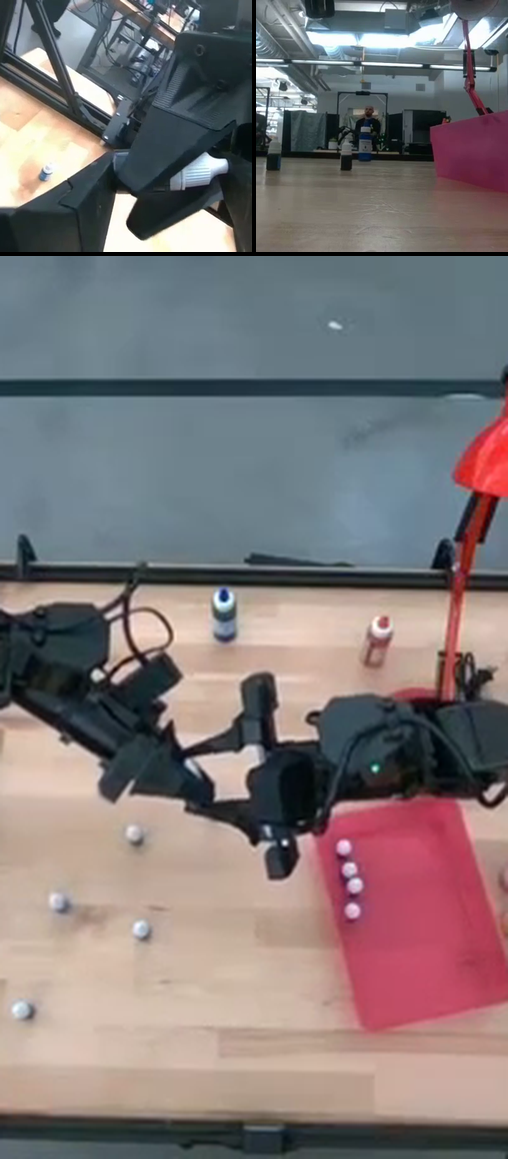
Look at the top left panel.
The image puts the small whitish food coloring bottle at (199, 172) at a depth of 9 centimetres.
The width of the small whitish food coloring bottle at (199, 172) is 1 centimetre.
